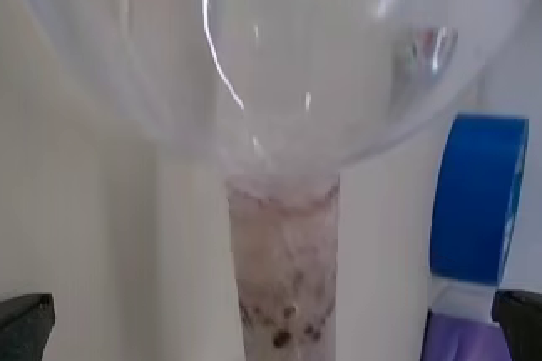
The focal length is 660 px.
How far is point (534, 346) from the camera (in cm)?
9.0
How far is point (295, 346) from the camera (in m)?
0.10
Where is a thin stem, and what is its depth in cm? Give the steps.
Location: (285, 303)
Edge pixels: (243, 334), (333, 328)
Size in pixels = sqrt((333 - 243)^2 + (334 - 328)^2) = 90 px
Actual size ≈ 1.4 cm
Depth = focal length * actual size / size in pixels = 660 * 1.4 / 90 = 10.3 cm
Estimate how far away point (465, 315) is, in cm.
51.6
